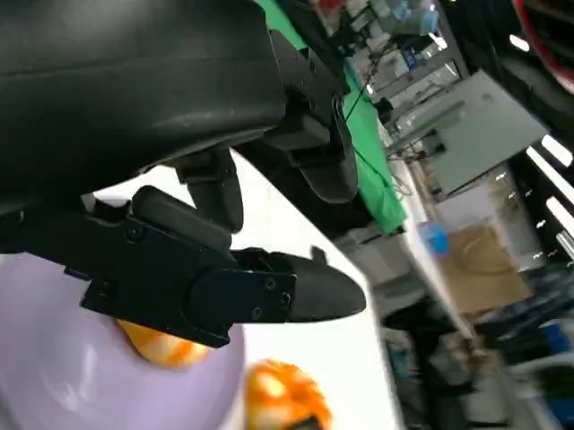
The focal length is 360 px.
Please estimate how far the spot at pixel column 358, row 44 lies from the plate located at column 54, row 377. Tell me briefly. I get 120.3 centimeters.
Which is farther out, the spot at pixel column 533, row 210 or the plate located at column 54, row 377? Tell me briefly. The spot at pixel column 533, row 210 is farther.
Estimate the true distance between the spot at pixel column 444, row 397 and the spot at pixel column 339, row 342. Tell me briefly. Best guess: 125.0 centimeters.
depth of the spot at pixel column 358, row 44
Tell me briefly. The depth is 114.8 centimeters.
How far from the camera would you say the spot at pixel column 339, row 342 is? Tell me briefly. 54.8 centimeters, roughly.
What's the depth of the spot at pixel column 444, row 397 in this frame? Tell me briefly. I'd estimate 149.3 centimeters.
